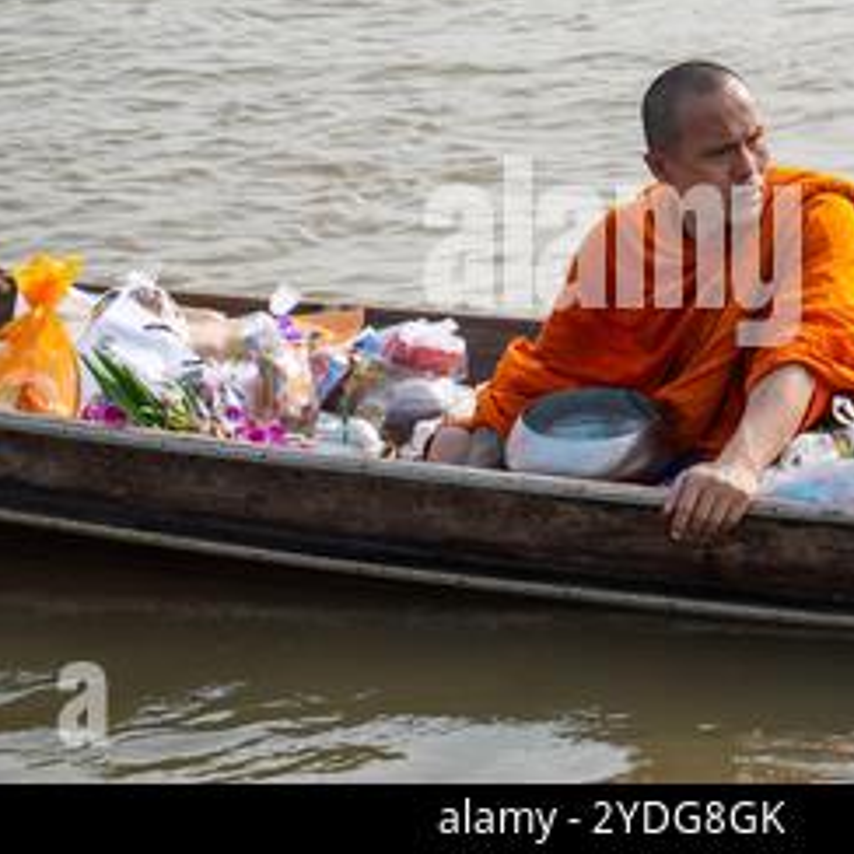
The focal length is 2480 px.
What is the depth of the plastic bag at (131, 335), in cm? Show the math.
Endpoints: (151, 278), (151, 390)
Physical span ≈ 26.6 cm
Apparent span = 390 - 278 = 112 px
Depth = focal length × physical span / apparent span = 2480 × 26.6 / 112 = 589.0 cm
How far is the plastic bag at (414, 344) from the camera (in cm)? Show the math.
Endpoints: (373, 347), (466, 347)
Physical span ≈ 22.9 cm
Apparent span = 466 - 373 = 93 px
Depth = focal length × physical span / apparent span = 2480 × 22.9 / 93 = 610.7 cm
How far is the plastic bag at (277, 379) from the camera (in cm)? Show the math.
Endpoints: (267, 312), (288, 429)
Physical span ≈ 28.1 cm
Apparent span = √((288 - 267)² + (429 - 312)²) = 119 px
Depth = focal length × physical span / apparent span = 2480 × 28.1 / 119 = 585.6 cm
